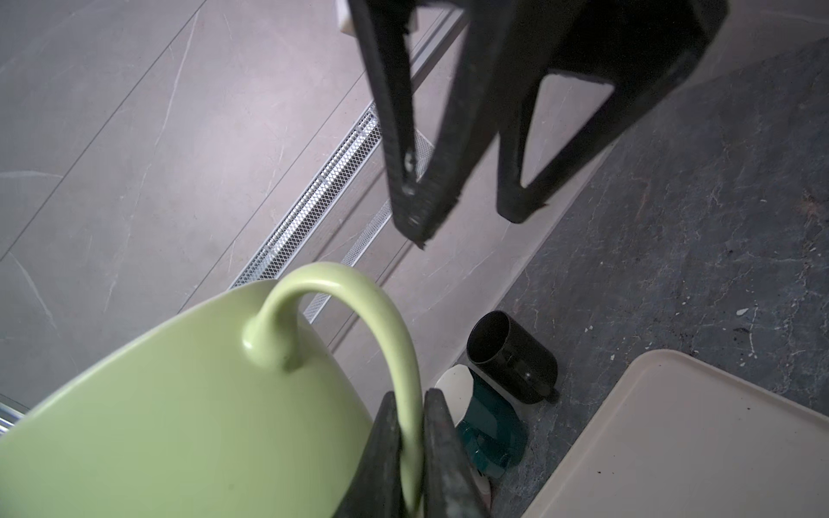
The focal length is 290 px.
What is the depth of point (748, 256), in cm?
29.8
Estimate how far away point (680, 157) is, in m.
0.452
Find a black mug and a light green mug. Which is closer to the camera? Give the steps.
Black mug: at (505, 351), depth: about 36.3 cm
Light green mug: at (217, 419), depth: about 7.0 cm
Comparison: 7.0 < 36.3
Closer: light green mug
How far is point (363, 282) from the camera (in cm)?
7.5
